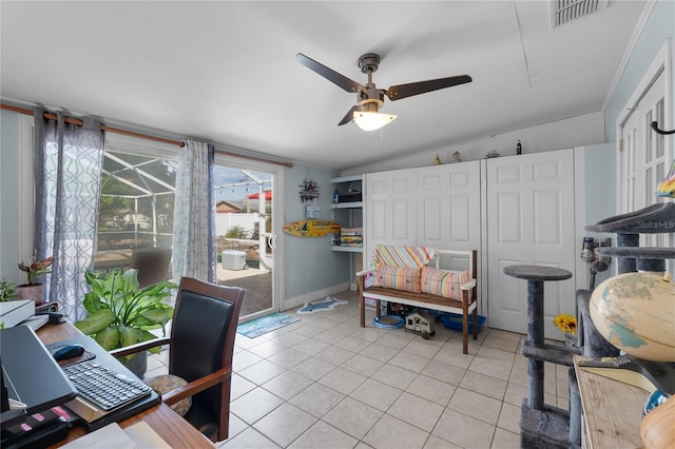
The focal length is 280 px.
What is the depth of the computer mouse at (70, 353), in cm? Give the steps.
Edge pixels: (53, 356), (84, 348)
Real span ≈ 11.7 cm
Span in the image = √((84 - 53)² + (356 - 348)²) = 32 px
Distance = focal length · real span / span in the image = 280 · 11.7 / 32 = 102.4 cm
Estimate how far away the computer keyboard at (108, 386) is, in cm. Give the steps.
Edge pixels: (63, 368), (137, 400)
Real span ≈ 23.9 cm
Span in the image = √((137 - 63)² + (400 - 368)²) = 81 px
Distance = focal length · real span / span in the image = 280 · 23.9 / 81 = 82.6 cm
